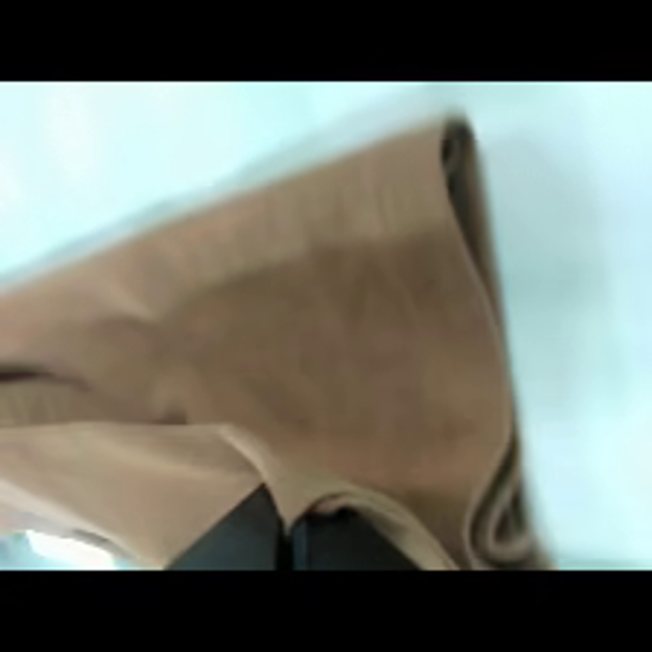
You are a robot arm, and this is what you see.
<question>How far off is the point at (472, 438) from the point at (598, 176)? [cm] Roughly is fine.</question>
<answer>8 centimetres</answer>
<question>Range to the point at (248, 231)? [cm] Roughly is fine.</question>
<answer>25 centimetres</answer>
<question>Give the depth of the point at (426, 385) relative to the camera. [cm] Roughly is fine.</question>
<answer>22 centimetres</answer>
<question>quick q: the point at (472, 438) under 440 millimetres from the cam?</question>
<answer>yep</answer>
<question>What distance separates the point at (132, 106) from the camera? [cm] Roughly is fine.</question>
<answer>28 centimetres</answer>
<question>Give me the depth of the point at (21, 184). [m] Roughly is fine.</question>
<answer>0.36 metres</answer>
